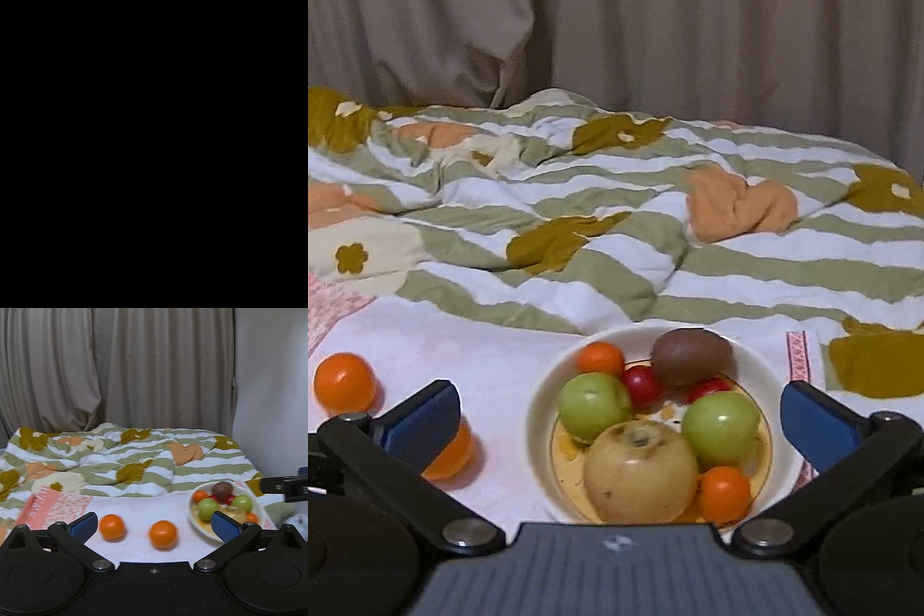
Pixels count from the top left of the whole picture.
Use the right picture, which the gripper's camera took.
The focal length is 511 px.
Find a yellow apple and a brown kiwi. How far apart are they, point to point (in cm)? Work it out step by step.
Yellow apple: pixel (640, 470), depth ≈ 27.9 cm
Brown kiwi: pixel (691, 356), depth ≈ 36.8 cm
Offset in the image plane ≈ 6.7 cm
Depth offset = 36.8 - 27.9 = 8.9 cm
Total distance = √(offset in the image plane² + depth offset²) = √(6.7² + 8.9²) = 11.1 cm
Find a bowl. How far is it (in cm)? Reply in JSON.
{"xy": [542, 391], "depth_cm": 36.9}
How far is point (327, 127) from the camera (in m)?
1.095
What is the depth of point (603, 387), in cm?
34.3
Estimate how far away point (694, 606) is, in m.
0.045
